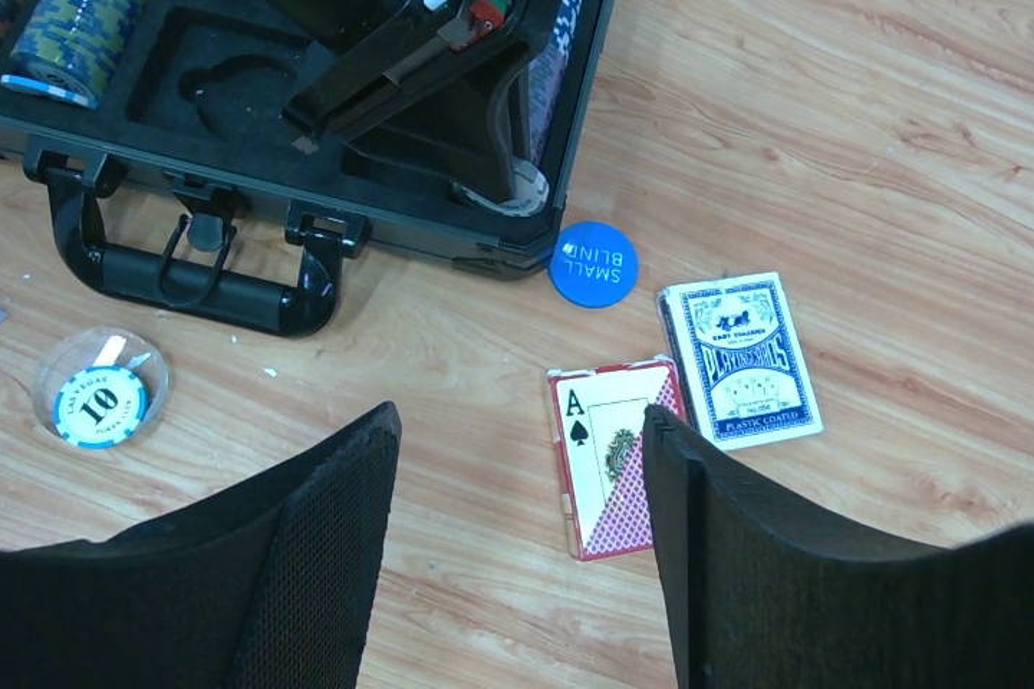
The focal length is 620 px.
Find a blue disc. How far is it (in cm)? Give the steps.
Position in the image: (592, 266)
Endpoints: (583, 307), (607, 225)
Apparent size = √((607 − 583)² + (307 − 225)²) = 85 px
True size ≈ 5.0 cm
Depth = focal length × true size / apparent size = 620 × 5.0 / 85 = 36.5 cm
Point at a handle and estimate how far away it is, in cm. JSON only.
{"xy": [135, 276], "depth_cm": 29.7}
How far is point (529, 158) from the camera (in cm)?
26.9
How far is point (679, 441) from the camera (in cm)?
11.6
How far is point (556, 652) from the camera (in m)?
0.294
